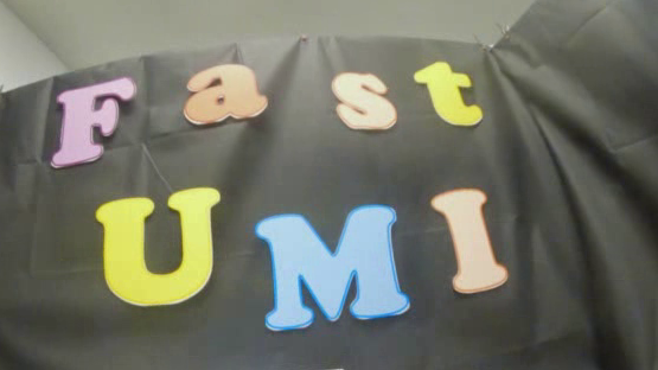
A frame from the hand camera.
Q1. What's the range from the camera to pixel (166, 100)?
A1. about 117.3 cm

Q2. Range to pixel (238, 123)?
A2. about 114.3 cm

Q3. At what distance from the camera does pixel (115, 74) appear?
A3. about 121.3 cm

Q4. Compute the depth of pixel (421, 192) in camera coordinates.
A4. about 112.6 cm

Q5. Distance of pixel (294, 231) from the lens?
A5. about 101.4 cm

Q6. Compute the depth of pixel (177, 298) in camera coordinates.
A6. about 87.7 cm

